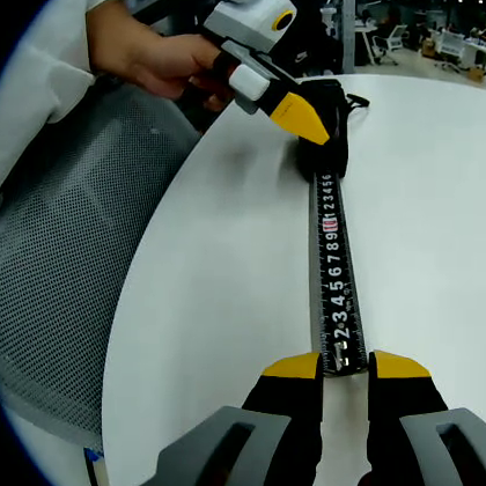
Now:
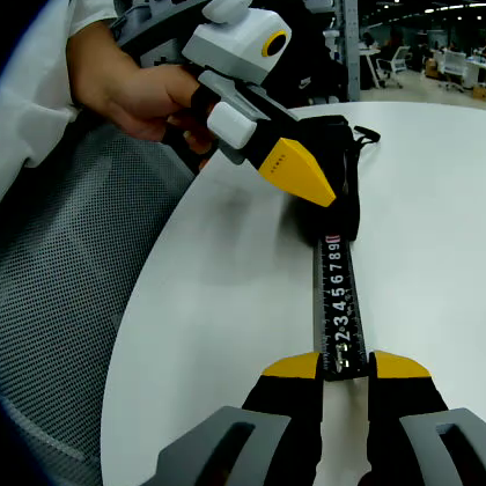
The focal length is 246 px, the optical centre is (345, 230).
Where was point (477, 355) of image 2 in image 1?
[450, 272]
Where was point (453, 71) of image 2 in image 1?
[450, 51]
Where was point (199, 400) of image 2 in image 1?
[208, 313]
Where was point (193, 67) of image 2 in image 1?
[214, 37]
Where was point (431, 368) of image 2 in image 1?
[410, 278]
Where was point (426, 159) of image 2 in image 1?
[412, 123]
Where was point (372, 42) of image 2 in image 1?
[368, 19]
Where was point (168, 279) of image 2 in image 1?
[181, 218]
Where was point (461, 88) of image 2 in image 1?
[457, 68]
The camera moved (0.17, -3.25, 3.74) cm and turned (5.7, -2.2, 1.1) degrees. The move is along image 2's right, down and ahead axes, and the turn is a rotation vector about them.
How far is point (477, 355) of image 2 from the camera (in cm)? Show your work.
In image 1: (450, 272)
Lens distortion: too large to triangulate
Depth ≈ 12.2 cm
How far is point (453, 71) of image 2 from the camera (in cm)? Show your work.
In image 1: (450, 51)
Lens distortion: too large to triangulate
Depth ≈ 334.1 cm
